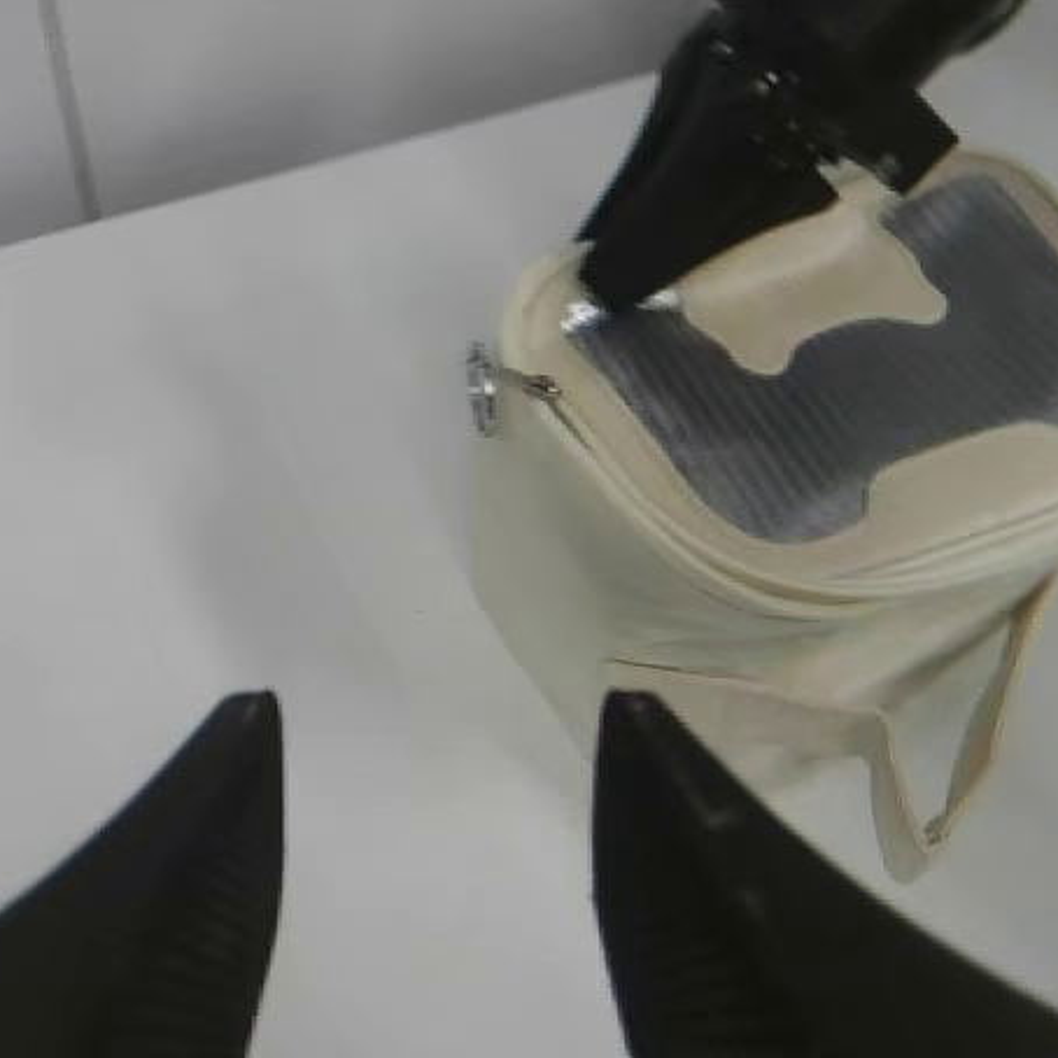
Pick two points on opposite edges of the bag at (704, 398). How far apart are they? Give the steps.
Physical size ≈ 18.8 cm
Opposite edges: (518, 288), (1046, 600)
Size in pixels = √((1046 - 518)² + (600 - 288)²) = 613 px
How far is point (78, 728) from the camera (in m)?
0.405
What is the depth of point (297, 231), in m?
0.589
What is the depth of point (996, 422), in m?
0.313
